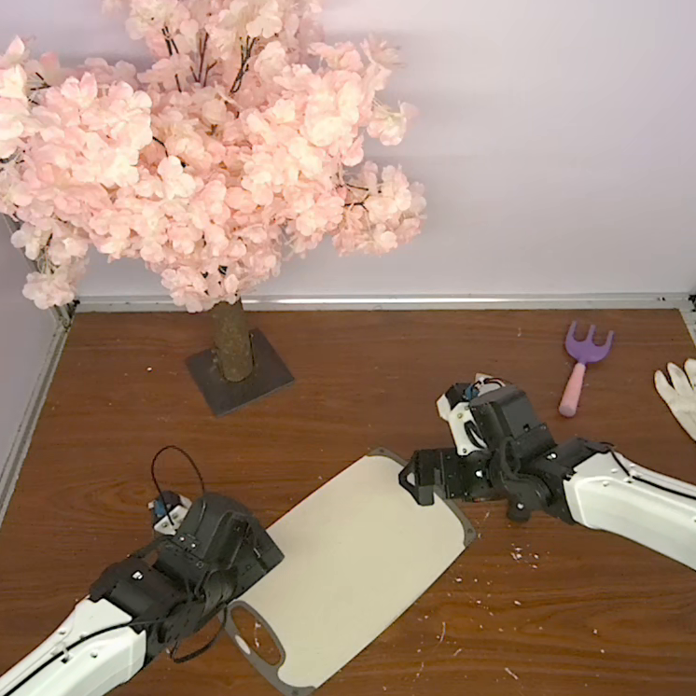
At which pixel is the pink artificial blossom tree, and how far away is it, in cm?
(232, 142), 77.6 cm
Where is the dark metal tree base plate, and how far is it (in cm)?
(268, 373), 114.1 cm
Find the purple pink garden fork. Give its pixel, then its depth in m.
(585, 352), 1.147 m
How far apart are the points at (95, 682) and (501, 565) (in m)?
0.565
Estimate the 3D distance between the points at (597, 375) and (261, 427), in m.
0.562
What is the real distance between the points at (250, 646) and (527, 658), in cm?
34.5
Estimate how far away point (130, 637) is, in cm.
54.6
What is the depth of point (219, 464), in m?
1.061
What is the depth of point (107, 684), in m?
0.543
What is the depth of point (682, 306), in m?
1.263
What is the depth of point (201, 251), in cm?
76.8
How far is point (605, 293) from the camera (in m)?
1.278
